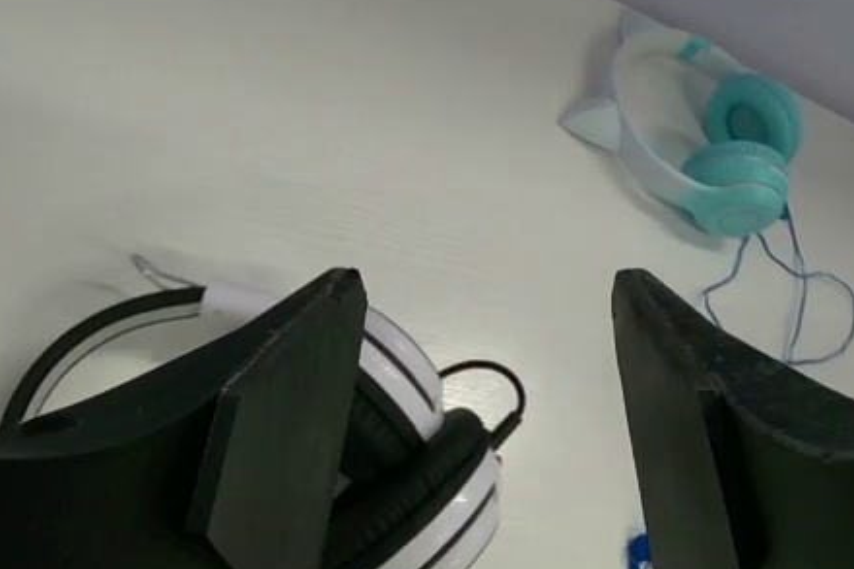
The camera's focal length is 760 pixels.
Question: gripper has to go left to reach the dark earcup at <377, 517>? Answer yes or no.
Answer: yes

Question: what's the forward distance to the dark earcup at <377, 517> from the fingertips along the gripper's pointing direction
Answer: Estimated 0.010 metres.

